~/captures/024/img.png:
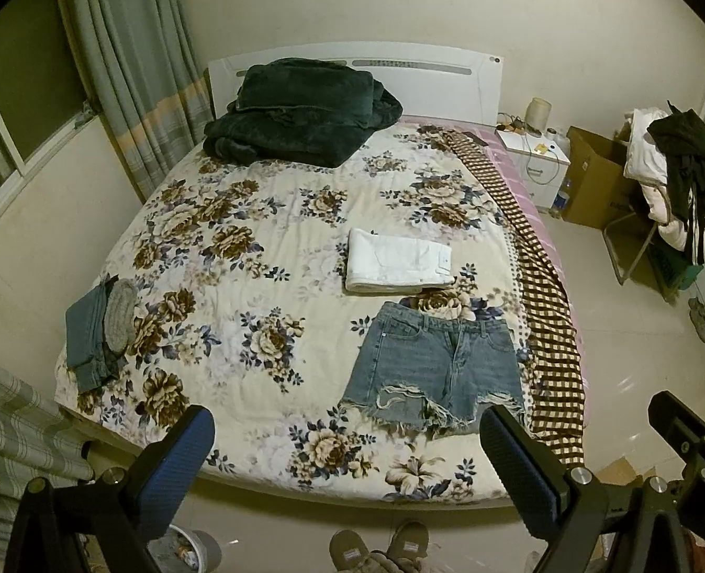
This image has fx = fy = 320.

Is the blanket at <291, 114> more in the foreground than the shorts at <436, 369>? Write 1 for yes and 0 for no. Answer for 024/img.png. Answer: 0
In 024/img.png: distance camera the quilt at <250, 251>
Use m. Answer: ~1.16 metres
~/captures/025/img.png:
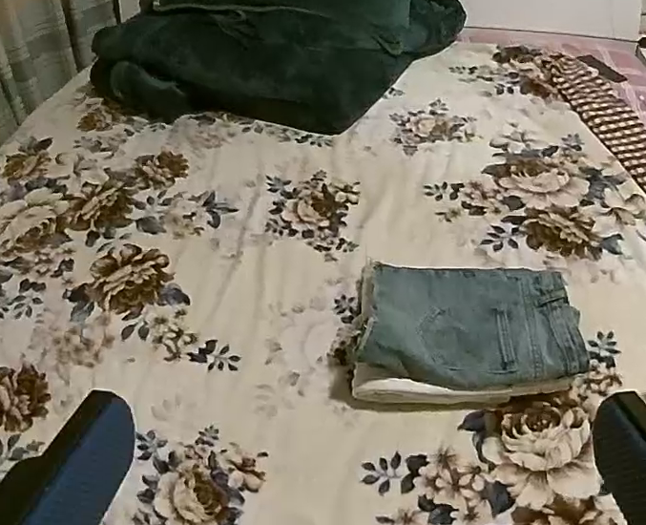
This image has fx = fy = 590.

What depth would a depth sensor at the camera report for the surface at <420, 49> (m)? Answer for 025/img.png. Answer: ~1.71 metres
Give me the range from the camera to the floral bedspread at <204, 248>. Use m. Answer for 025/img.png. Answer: ~1.16 metres
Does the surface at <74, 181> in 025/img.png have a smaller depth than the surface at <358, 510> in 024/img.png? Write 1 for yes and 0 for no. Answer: 0
